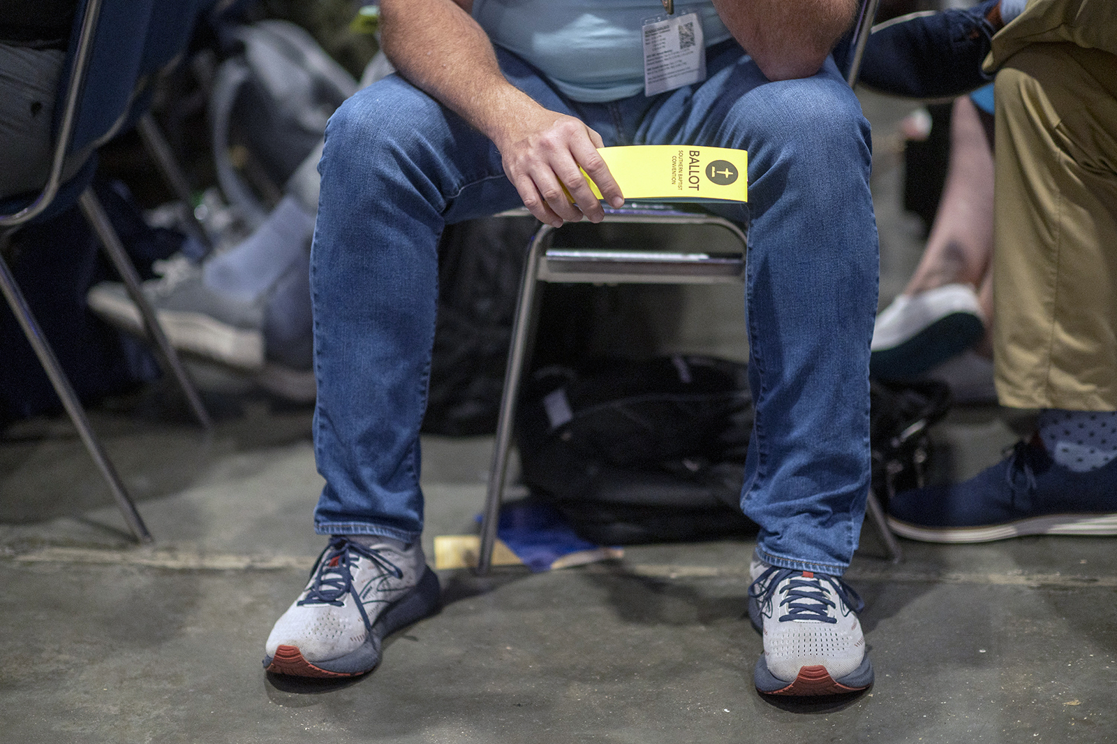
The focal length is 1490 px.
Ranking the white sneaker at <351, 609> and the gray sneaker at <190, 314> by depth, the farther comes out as the gray sneaker.
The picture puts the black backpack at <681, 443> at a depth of 6 ft.
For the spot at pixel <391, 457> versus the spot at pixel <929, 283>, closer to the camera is the spot at pixel <391, 457>.
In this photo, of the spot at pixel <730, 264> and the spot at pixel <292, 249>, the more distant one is the spot at pixel <292, 249>.
